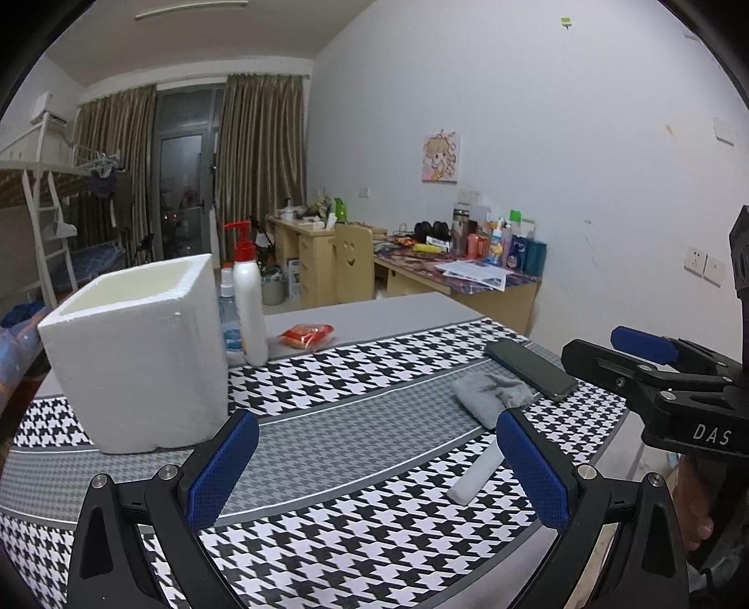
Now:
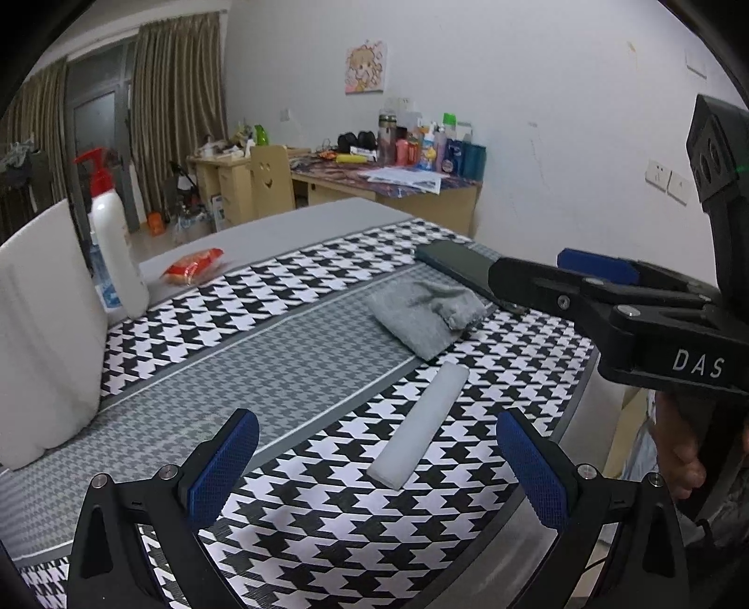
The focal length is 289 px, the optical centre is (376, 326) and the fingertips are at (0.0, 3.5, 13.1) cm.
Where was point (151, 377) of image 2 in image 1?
[279, 415]
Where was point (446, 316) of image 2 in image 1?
[505, 400]
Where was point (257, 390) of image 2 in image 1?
[371, 436]
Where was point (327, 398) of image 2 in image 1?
[421, 447]
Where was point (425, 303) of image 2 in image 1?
[491, 390]
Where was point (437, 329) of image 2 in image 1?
[498, 409]
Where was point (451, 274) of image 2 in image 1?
[511, 369]
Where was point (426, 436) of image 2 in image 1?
[486, 475]
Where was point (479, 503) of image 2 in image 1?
[514, 521]
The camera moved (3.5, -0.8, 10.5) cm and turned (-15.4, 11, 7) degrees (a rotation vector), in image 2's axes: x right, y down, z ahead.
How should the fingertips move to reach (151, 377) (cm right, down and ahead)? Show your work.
Match in image 1: (279, 415)
Lens distortion: too large to triangulate
Estimated depth ≈ 18.8 cm
Right of the camera ≈ -19.2 cm
Down from the camera ≈ 4.3 cm
From the fingertips = (right, down, depth) - fingertips = (-19.2, 4.3, 18.8) - (0.0, 3.5, 13.1) = (-19.2, 0.8, 5.7) cm
Between the fingers? no
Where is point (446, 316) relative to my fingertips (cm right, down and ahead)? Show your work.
Match in image 1: (505, 400)
Lens distortion: small
Corrected for the turn = (505, 400) rotated by (15.4, -11, -7) degrees = (443, 307)
Shift in y = 307 - 316 = -9 px, too small to triangulate
Estimated depth ≈ 23.8 cm
Right of the camera = (x - centre x) × depth / focal length = (446 - 376) × 23.8 / 289 = 5.8 cm
Down from the camera = (y - centre y) × depth / focal length = (316 - 326) × 23.8 / 289 = -0.8 cm
From the fingertips = (right, down, depth) - fingertips = (5.8, -0.8, 23.8) - (0.0, 3.5, 13.1) = (5.8, -4.3, 10.7) cm
Between the fingers? no
